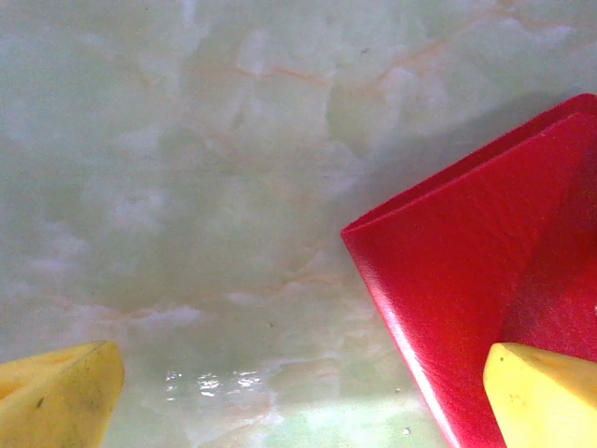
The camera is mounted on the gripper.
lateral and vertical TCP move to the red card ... Right by 0.044 m; up by 0.020 m.
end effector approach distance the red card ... 0.008 m.
